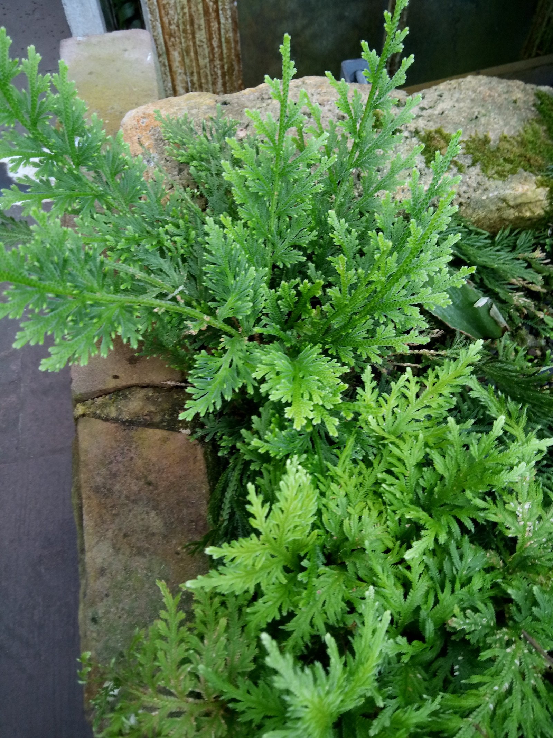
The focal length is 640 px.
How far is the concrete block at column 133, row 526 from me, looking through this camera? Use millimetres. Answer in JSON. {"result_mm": 517}
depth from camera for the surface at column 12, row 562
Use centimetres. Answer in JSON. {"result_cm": 69.3}
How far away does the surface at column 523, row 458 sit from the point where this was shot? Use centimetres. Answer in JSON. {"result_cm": 44.6}
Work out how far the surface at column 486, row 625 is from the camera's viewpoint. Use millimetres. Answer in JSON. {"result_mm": 411}
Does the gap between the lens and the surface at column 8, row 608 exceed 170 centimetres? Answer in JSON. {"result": false}
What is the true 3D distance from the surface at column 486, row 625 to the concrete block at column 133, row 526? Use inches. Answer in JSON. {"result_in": 10.7}
